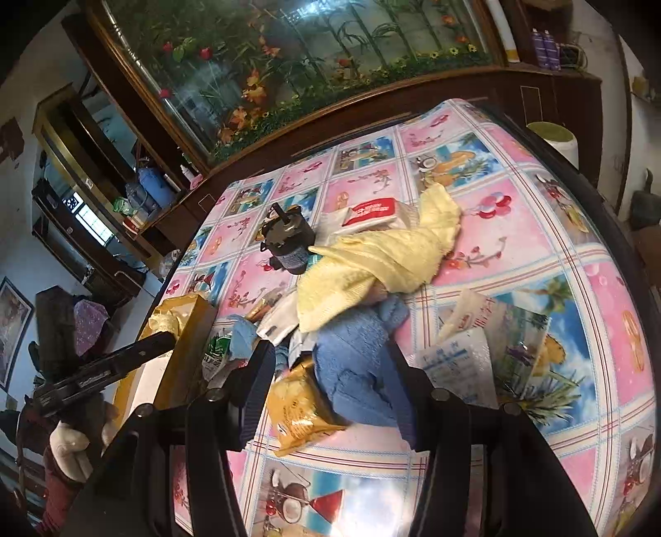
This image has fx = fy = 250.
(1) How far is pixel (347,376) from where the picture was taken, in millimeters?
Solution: About 171 millimeters.
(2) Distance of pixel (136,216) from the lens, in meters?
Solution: About 1.54 meters.
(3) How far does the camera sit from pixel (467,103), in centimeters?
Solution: About 38 centimeters.
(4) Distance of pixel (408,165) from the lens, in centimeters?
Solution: About 36 centimeters.
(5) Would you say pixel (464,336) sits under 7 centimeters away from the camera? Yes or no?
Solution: No.
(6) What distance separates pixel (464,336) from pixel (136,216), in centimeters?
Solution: About 217 centimeters.
